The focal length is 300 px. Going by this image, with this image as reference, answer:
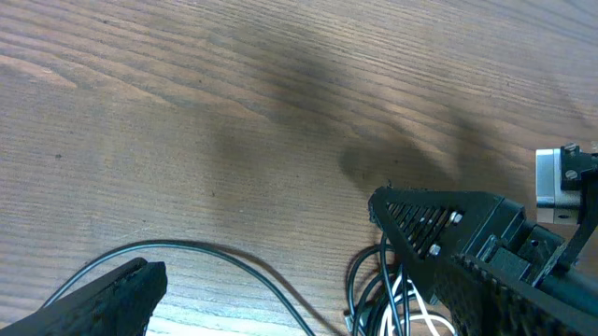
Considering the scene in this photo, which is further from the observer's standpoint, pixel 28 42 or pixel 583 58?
pixel 583 58

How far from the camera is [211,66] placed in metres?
0.277

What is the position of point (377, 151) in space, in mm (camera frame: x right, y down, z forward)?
(74, -16, 296)

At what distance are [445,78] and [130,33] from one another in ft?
1.047

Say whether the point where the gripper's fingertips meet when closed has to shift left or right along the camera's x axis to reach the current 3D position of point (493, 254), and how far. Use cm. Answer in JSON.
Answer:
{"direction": "right", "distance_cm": 9.5}

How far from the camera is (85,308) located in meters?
0.065

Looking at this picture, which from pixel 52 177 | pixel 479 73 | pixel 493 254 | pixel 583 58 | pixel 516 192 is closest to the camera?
pixel 493 254

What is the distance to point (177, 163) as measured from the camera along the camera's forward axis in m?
0.252

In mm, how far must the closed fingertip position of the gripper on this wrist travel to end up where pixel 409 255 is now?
91

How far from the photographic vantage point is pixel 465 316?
0.275 ft

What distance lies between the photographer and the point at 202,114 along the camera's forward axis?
0.266 m

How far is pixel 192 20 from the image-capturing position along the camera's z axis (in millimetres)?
283

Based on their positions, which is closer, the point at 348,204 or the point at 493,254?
the point at 493,254

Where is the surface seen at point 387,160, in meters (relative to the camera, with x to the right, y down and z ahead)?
(0.084, -0.008, 0.296)

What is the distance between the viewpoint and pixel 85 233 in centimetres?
22.7

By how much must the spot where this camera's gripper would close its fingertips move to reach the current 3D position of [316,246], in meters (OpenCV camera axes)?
(0.014, 0.034, 0.168)

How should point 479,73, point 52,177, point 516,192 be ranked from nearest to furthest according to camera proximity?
point 52,177 < point 516,192 < point 479,73

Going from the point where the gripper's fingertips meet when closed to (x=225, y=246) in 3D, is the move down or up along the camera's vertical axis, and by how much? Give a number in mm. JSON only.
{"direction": "down", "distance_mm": 30}

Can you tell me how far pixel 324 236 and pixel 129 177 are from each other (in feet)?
0.554

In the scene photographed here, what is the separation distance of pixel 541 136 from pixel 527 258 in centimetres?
27.8

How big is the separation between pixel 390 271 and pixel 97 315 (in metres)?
0.248

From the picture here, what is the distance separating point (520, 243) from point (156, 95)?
27.8cm

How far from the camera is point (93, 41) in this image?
0.847 feet

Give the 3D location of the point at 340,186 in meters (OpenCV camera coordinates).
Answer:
(0.036, 0.016, 0.280)

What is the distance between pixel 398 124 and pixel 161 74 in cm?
22.9

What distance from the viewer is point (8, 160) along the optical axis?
226 mm

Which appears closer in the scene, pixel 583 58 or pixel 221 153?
pixel 221 153
